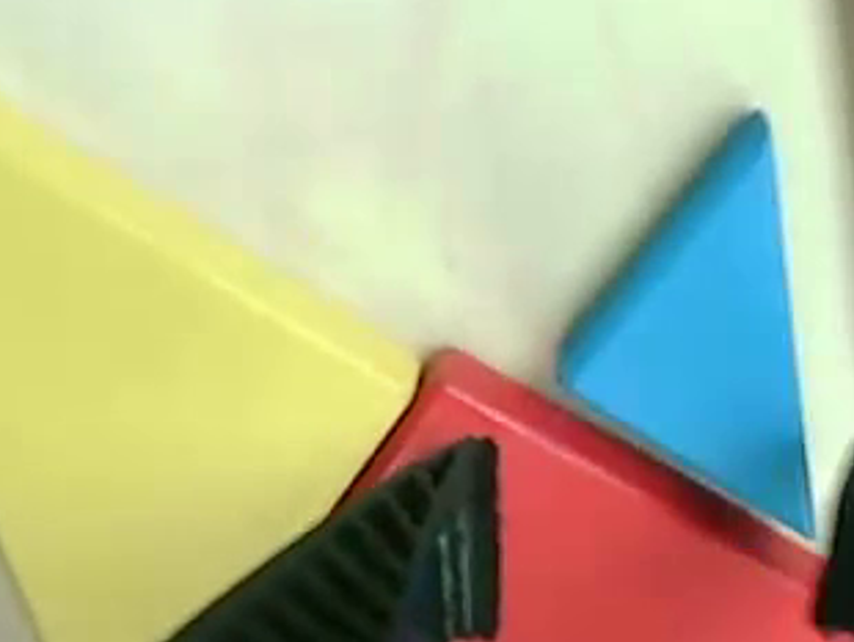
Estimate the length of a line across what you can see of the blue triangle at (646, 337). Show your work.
Physical size ≈ 2.4 cm
Edges: (563, 346), (793, 322)
Size in pixels = √((793 − 563)² + (346 − 322)²) = 231 px
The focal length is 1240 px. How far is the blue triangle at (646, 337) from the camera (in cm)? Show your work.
Distance from the camera = focal length × physical size / size in pixels = 1240 × 2.4 / 231 = 12.9 cm
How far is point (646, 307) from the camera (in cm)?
12.5
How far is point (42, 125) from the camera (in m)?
0.12
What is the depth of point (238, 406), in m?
0.13
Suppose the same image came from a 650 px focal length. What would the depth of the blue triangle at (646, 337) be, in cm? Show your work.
Distance from the camera = focal length × physical size / size in pixels = 650 × 2.4 / 231 = 6.8 cm
